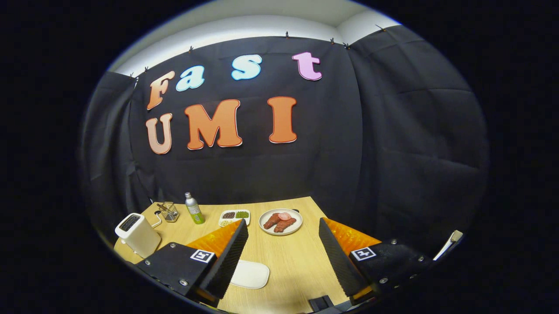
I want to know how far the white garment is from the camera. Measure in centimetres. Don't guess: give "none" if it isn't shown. none
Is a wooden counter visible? yes
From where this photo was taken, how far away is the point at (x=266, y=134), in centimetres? about 78.7 centimetres
